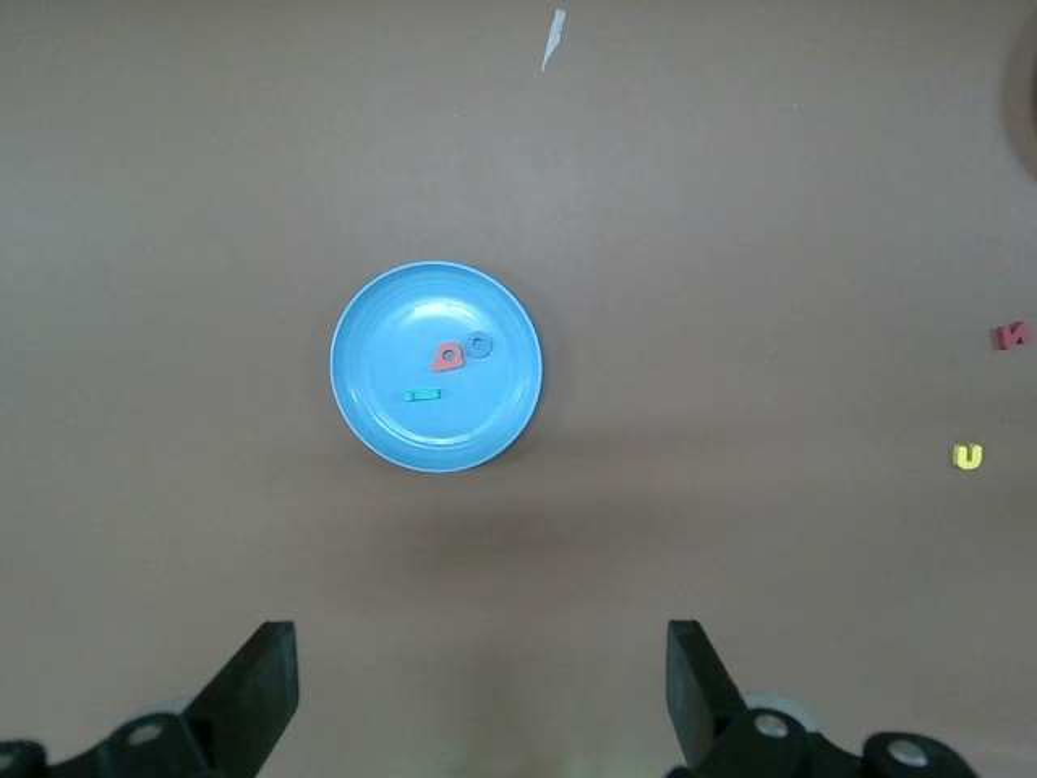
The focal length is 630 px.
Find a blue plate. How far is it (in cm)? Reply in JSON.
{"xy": [430, 414], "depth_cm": 60.7}
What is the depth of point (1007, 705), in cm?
65.9
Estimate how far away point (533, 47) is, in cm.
56.3
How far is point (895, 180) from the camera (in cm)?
57.9
